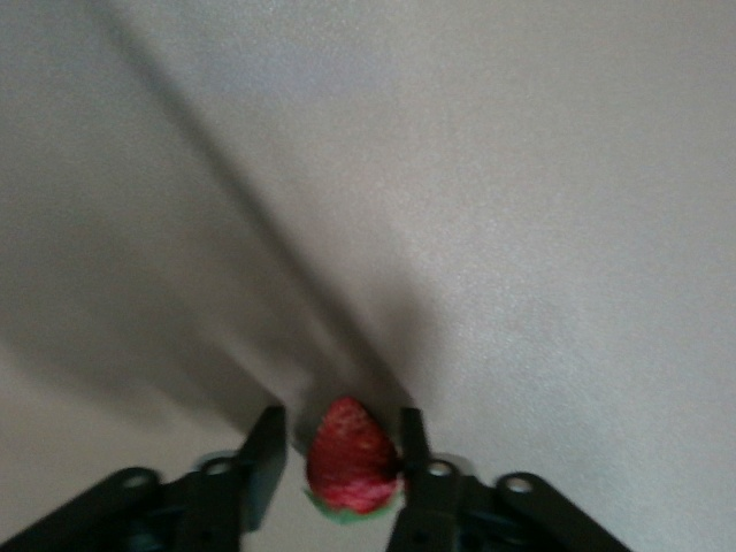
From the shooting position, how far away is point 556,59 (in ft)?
0.403

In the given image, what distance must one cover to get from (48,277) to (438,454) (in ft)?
0.450

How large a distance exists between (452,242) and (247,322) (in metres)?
0.068

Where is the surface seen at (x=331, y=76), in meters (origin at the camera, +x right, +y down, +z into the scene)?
(-0.011, -0.056, 0.121)

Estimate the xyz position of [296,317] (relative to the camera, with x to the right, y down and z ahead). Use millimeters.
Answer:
(-24, 12, 139)

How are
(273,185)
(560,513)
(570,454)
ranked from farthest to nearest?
(570,454), (273,185), (560,513)

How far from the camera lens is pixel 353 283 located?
0.451ft

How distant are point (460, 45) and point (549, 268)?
7.1 centimetres

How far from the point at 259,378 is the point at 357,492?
0.046 metres

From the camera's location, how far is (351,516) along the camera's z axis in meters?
0.132

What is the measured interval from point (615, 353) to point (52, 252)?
0.180 meters

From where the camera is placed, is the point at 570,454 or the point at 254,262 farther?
the point at 570,454

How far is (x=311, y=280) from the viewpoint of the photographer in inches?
5.36

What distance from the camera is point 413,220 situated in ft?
0.437

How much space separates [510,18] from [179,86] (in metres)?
0.091

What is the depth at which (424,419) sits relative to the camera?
15.2 cm

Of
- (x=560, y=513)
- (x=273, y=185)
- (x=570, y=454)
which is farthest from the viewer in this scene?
(x=570, y=454)

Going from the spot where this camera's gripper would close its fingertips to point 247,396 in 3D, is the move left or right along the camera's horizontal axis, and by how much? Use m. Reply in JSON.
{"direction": "left", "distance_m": 0.030}

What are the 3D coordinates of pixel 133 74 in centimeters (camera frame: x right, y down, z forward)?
(-6.4, -5.5, 11.8)

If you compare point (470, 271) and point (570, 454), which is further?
point (570, 454)

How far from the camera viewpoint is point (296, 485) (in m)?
0.156

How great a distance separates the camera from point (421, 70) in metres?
0.122

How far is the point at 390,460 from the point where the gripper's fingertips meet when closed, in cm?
3.4

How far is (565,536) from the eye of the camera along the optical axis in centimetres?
9.1

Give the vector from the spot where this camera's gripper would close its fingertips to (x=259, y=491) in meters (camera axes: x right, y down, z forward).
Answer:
(-0.023, 0.000, -0.034)

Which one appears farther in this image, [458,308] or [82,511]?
[458,308]
